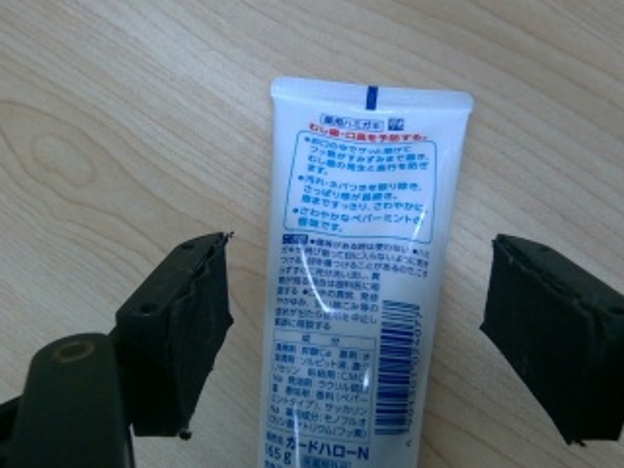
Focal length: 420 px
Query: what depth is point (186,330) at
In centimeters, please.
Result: Roughly 7.5cm.
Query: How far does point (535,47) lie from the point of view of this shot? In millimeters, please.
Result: Roughly 134mm.
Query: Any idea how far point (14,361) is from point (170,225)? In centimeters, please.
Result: Roughly 6.8cm.
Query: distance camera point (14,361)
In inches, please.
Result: Roughly 5.5in.
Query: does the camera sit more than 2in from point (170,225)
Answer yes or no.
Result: Yes.
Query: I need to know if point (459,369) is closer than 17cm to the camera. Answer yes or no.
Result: Yes.
